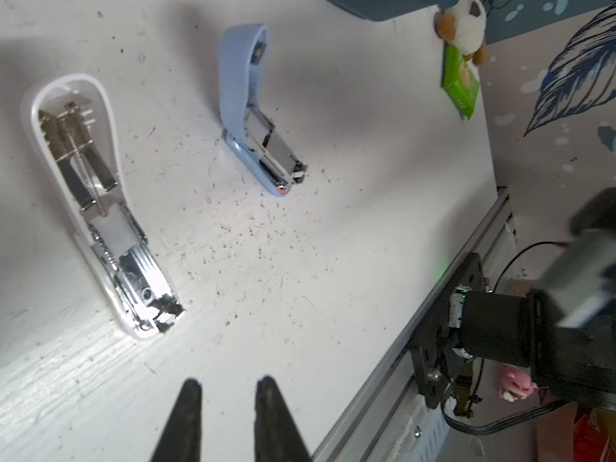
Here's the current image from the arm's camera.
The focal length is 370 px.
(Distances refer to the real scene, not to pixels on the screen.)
measured distance pixel (480,142) to pixel (490,235) - 12.4 centimeters
z offset pixel (490,235) from pixel (378,441) - 25.9 centimeters
depth difference (pixel (516,191) farther than pixel (101,161)) - 55.7 centimeters
